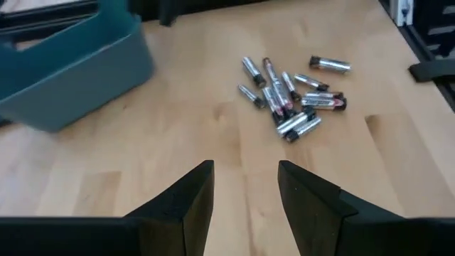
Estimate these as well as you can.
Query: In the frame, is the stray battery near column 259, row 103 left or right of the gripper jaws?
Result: right
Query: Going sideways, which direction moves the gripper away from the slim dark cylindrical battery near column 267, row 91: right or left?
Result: left
